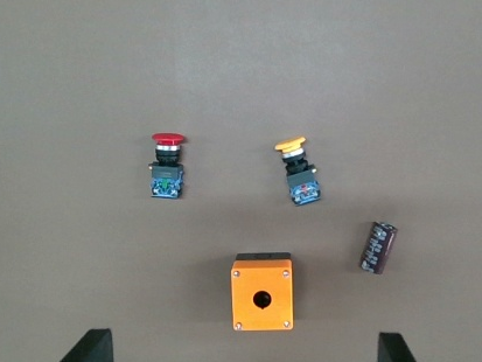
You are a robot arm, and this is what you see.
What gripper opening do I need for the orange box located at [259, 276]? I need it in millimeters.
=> ~72 millimeters.
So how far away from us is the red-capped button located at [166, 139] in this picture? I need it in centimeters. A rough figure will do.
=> ~55 centimeters.
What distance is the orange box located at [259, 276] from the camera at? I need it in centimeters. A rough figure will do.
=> ~53 centimeters.
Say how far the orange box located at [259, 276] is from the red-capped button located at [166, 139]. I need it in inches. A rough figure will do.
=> ~8 inches.
